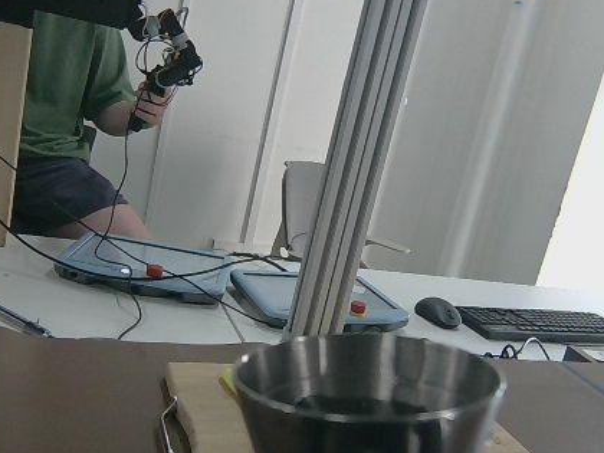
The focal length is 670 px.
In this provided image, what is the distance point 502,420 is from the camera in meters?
0.740

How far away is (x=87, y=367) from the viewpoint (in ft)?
2.157

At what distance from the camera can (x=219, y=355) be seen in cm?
74.2

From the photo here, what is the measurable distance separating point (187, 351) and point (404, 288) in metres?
0.893

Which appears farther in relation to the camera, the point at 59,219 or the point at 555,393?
the point at 59,219

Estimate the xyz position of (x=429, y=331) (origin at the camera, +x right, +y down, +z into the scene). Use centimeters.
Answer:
(24.7, 20.4, 129.5)

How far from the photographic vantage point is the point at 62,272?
3.816 ft

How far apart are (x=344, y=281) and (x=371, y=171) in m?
0.130

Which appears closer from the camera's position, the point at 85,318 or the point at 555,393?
the point at 555,393

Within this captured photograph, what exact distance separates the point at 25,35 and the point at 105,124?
0.528 m

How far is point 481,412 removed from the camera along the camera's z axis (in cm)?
22.4

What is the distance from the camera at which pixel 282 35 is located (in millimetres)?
2698

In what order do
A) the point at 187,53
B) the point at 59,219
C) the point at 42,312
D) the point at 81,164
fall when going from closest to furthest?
1. the point at 42,312
2. the point at 187,53
3. the point at 59,219
4. the point at 81,164

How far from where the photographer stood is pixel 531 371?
0.901m

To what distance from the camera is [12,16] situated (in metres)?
1.139

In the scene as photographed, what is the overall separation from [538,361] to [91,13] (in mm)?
933

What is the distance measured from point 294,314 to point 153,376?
183 millimetres

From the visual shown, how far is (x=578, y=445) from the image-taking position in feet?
2.360

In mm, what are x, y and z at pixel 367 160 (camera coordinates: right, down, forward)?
(72, -73, 737)

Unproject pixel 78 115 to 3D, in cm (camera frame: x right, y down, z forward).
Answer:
(-54.2, -26.8, 163.0)

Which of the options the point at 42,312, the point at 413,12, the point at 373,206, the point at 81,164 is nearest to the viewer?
the point at 413,12

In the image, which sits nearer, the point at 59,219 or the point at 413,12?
the point at 413,12

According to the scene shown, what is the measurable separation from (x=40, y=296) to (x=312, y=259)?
0.527 m
